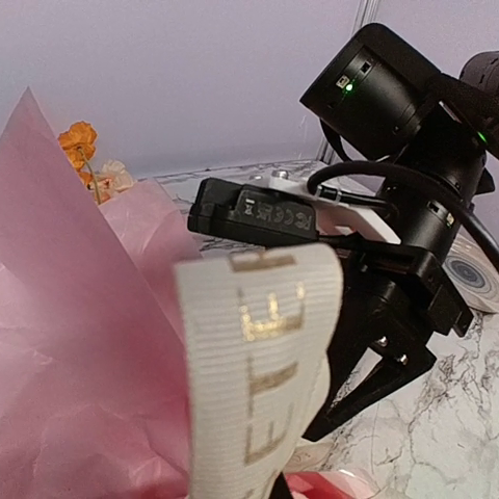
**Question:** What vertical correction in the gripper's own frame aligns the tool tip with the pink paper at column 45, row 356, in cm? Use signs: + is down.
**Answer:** +2.7

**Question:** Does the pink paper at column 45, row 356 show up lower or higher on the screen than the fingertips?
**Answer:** higher

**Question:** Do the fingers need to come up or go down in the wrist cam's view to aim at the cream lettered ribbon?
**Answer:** up

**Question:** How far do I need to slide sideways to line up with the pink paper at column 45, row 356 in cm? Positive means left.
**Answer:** +10.4

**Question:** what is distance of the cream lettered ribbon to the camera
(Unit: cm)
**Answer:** 4.2

